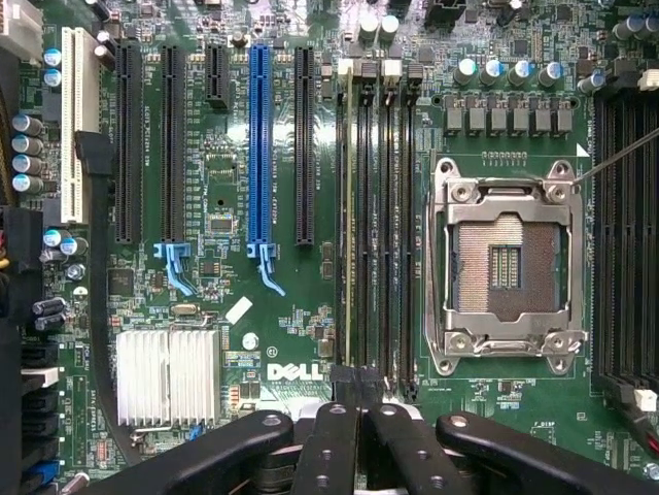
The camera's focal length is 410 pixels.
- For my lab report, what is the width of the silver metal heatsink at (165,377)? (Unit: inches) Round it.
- 2 in
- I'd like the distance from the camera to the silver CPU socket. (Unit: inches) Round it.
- 8 in
